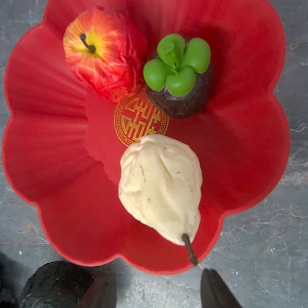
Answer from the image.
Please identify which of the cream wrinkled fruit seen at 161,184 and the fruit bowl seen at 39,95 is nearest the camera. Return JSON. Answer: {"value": "cream wrinkled fruit"}
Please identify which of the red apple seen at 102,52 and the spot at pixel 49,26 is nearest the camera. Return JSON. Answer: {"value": "red apple seen at 102,52"}
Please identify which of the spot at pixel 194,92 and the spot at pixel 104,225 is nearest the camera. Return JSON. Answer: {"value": "spot at pixel 194,92"}
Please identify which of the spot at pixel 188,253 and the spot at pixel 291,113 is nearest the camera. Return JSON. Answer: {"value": "spot at pixel 188,253"}
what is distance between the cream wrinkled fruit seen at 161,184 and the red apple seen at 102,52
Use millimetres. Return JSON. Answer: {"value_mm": 105}
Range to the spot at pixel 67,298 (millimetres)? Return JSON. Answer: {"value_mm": 193}
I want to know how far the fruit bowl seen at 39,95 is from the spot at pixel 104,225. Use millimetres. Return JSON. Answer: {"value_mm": 140}
